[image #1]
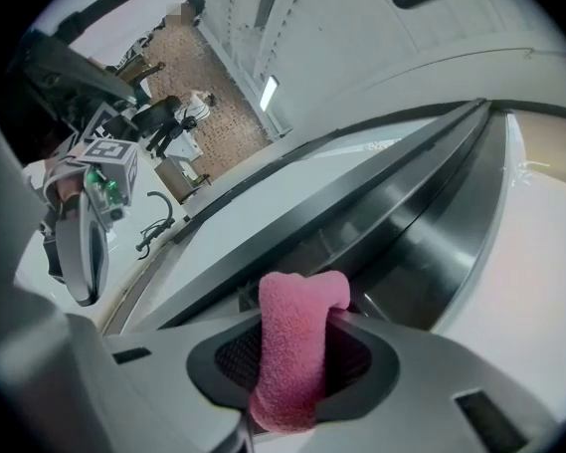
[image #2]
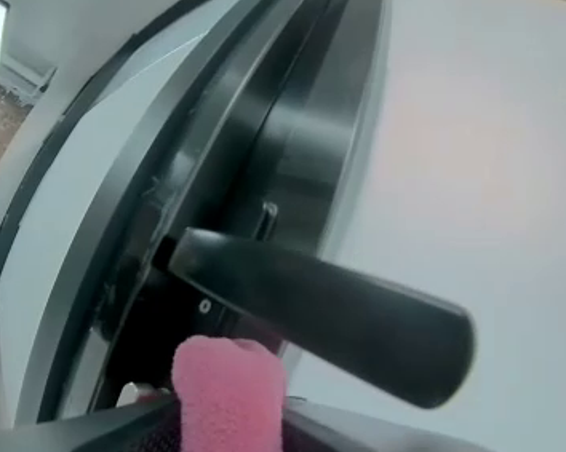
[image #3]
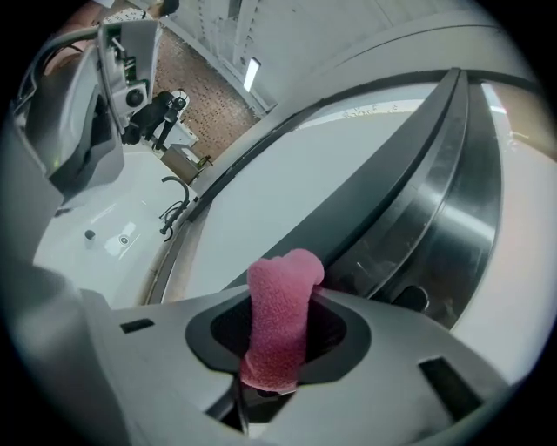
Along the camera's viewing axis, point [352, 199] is 13 cm out.
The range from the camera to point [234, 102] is 251 cm.
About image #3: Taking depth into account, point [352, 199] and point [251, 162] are 142 cm apart.
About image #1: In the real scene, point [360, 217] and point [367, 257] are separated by 4 cm, point to point.
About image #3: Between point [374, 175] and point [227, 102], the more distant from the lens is point [227, 102].
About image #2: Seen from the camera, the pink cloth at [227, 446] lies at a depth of 6 cm.
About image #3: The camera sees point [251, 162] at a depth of 135 cm.
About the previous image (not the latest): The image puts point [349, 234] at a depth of 13 cm.
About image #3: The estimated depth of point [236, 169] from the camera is 147 cm.
